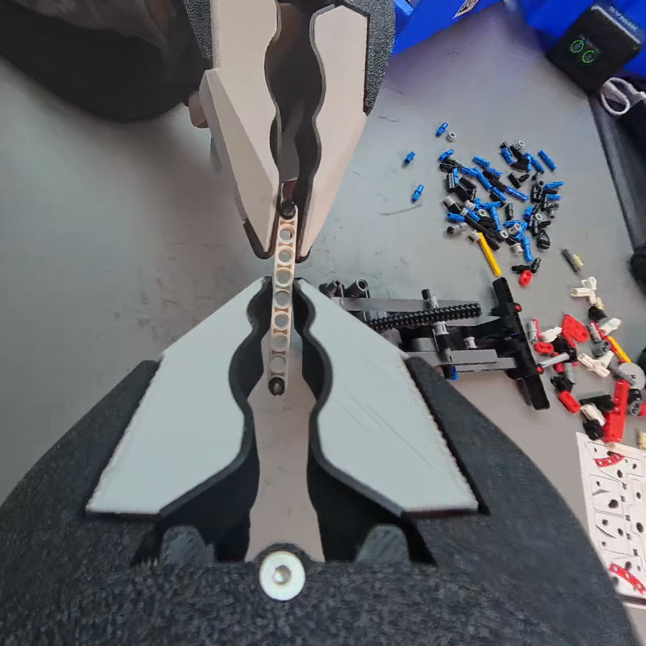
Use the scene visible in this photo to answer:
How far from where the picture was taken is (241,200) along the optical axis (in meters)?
0.141

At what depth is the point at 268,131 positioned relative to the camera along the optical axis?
140 millimetres

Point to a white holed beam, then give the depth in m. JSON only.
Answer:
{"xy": [283, 300], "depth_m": 0.139}

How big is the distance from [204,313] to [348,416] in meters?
0.176

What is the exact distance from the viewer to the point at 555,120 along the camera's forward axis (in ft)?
1.514

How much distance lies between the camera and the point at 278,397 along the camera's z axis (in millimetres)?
236

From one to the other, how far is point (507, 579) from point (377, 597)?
0.067 ft

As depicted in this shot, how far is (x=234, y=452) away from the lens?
0.071m

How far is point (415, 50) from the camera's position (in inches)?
16.27

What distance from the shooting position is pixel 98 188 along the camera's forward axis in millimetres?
237

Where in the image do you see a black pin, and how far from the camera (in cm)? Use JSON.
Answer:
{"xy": [288, 207], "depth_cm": 14.4}

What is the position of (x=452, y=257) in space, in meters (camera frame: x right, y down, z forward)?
(0.102, -0.053, 0.331)

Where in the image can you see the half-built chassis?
[451, 331]

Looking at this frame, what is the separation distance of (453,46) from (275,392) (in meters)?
0.471

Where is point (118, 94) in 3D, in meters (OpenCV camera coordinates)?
(-0.136, -0.150, 0.246)

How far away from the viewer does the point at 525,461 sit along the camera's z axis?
76mm

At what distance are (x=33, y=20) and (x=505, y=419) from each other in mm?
415
